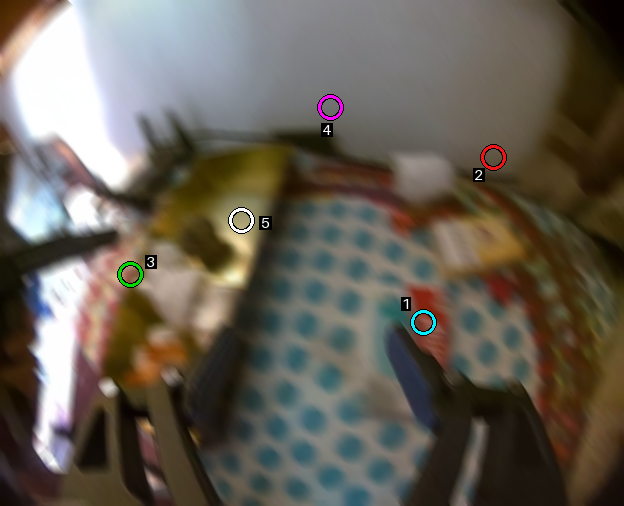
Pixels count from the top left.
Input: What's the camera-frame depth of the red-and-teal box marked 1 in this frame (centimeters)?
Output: 16.8cm
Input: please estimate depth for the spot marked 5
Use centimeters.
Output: 27.9cm
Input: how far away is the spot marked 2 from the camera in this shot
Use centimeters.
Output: 21.2cm
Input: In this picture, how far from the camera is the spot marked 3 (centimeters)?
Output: 29.1cm
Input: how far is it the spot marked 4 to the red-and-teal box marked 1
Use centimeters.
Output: 27.4cm
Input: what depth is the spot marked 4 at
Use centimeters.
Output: 26.3cm
